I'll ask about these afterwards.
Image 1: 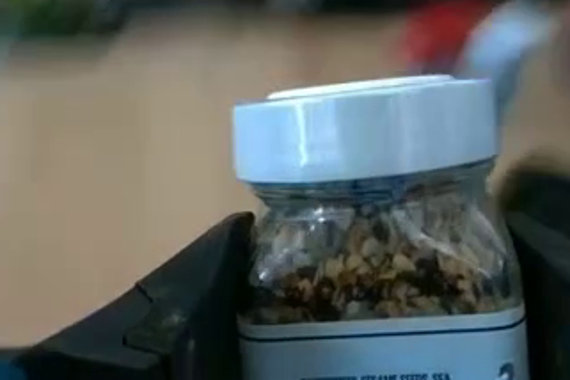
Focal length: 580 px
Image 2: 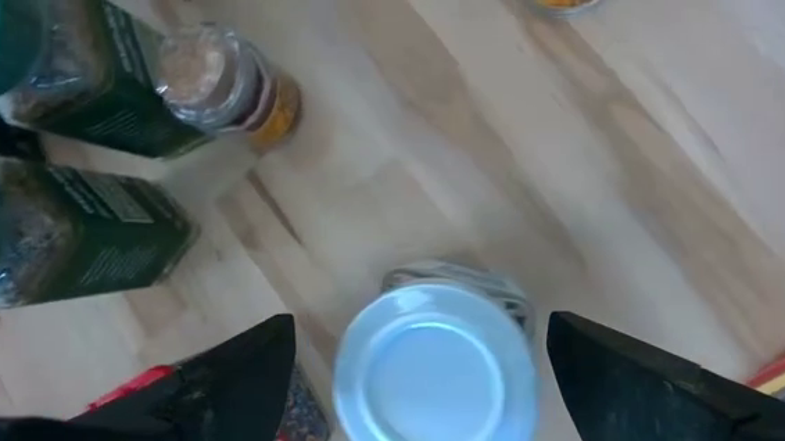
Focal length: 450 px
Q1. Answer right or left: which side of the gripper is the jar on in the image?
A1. left

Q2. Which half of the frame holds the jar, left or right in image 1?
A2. right

